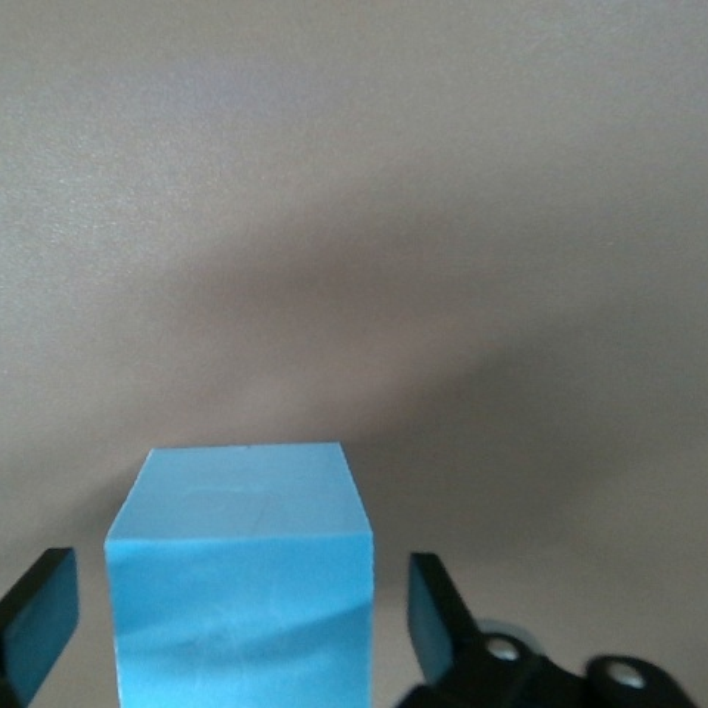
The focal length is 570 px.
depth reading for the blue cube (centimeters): 12.7
